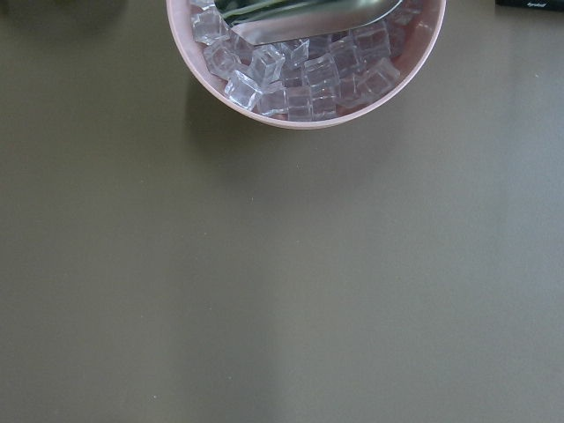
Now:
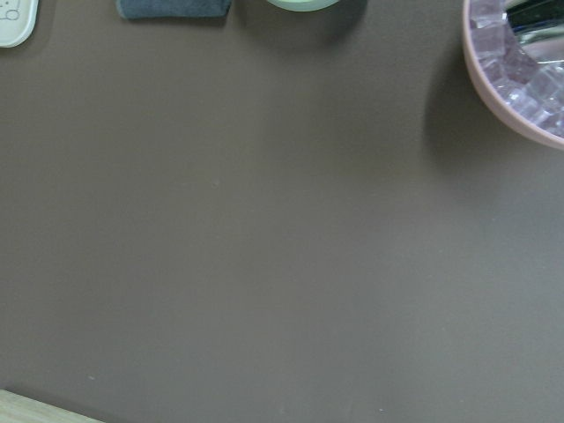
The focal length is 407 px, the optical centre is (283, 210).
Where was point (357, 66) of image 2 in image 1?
[119, 54]
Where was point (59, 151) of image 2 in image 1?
out of view
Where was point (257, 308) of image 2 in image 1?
[25, 308]
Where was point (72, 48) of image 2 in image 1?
out of view
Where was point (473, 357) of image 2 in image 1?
[240, 335]
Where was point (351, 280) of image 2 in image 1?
[120, 270]
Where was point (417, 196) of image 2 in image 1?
[182, 181]
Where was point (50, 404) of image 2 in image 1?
out of view
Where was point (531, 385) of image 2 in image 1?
[293, 357]
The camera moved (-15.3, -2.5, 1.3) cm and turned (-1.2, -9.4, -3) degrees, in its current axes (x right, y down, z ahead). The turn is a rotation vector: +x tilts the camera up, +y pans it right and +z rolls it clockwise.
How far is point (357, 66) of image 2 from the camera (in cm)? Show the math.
Match in image 1: (119, 54)
Lens distortion: small
Without the rotation = (119, 54) rotated by (1.2, 9.4, 3) degrees = (199, 46)
Disparity in x = 199 − 357 = -158 px
Pixels from centre = 199 − 283 = -84 px
Depth = (focal length × move right − pixels from centre × move ahead) / disparity = (407 × (-15.3) − (-84) × 1.3) / (-158) = (-6227.1 − (-109.2)) / (-158) = -6117.9 / (-158) = 38.7 cm
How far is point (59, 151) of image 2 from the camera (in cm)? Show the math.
Match in image 1: out of view, so can't triangulate
Depth by eye ≈ 44.5 cm
